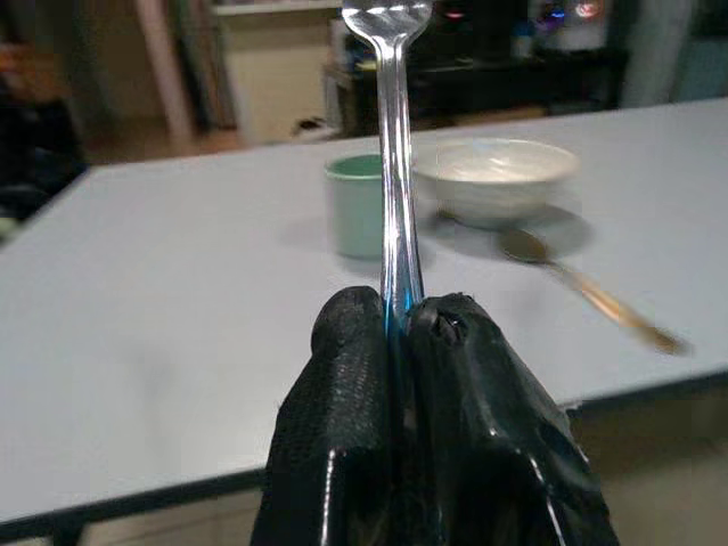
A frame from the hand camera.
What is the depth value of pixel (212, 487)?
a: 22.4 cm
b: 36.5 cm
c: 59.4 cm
a
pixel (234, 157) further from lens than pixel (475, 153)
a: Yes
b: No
a
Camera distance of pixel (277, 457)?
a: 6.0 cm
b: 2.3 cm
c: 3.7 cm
a
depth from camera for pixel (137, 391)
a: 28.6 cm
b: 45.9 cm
a
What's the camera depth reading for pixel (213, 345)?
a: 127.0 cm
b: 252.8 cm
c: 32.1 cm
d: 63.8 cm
c
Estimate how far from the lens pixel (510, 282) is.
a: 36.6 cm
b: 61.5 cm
a
